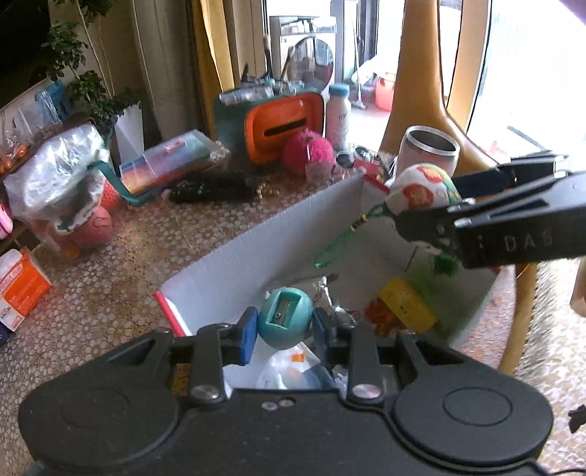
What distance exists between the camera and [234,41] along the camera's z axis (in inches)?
45.44

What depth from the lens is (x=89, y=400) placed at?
0.154 ft

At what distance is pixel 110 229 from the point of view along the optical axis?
418 millimetres

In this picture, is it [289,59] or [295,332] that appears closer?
[295,332]

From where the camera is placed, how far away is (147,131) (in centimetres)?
149.9

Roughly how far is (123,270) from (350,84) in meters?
2.509

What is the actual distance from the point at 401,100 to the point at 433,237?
2.601 feet

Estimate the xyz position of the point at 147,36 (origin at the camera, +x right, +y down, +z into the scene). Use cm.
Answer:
(-77.8, -118.6, 101.0)

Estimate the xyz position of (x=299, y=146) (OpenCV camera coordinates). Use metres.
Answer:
(0.022, -0.184, 0.460)

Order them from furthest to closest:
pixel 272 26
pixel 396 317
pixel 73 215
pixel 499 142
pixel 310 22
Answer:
pixel 499 142 > pixel 310 22 > pixel 272 26 > pixel 73 215 > pixel 396 317

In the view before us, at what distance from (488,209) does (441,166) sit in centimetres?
28.9

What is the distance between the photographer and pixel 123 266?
0.385m

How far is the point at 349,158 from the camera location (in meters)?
0.522

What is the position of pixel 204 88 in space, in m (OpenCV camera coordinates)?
(-0.441, -0.862, 1.226)

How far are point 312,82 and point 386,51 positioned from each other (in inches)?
43.21

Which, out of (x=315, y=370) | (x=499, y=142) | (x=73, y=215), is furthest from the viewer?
(x=499, y=142)

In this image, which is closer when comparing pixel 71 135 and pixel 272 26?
pixel 71 135

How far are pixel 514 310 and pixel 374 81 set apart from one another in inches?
95.97

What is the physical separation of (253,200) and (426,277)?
30.6 centimetres

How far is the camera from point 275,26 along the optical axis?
122.2cm

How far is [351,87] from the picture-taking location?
7.070ft

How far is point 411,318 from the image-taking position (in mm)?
271

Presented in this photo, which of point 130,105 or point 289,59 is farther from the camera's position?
point 289,59
